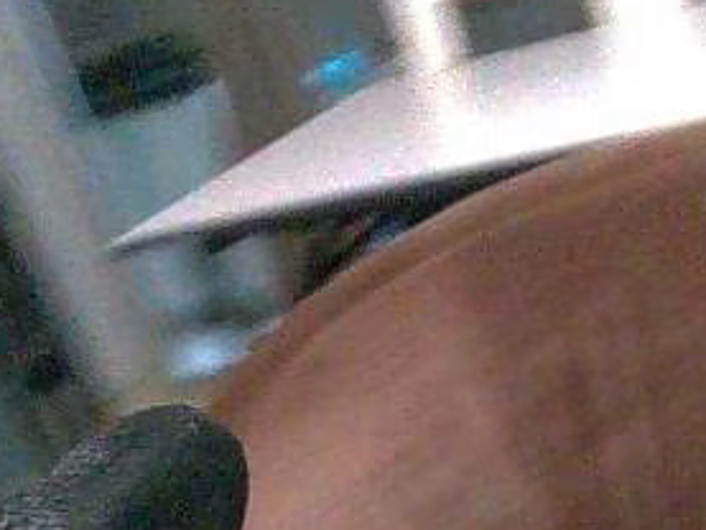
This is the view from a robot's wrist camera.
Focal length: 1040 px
Query: Which is at a greater distance from the camera, the spot at [271, 230] or the spot at [391, 419]?
Result: The spot at [271, 230], by depth.
Query: Which is at a greater distance from the camera, the spot at [470, 319] or the spot at [368, 182]?
Result: The spot at [368, 182], by depth.
Query: Give the 3D distance separating the spot at [271, 230] and the spot at [332, 431]. Give it in mm. Roughly is fine.
Result: Around 351 mm, point to point.
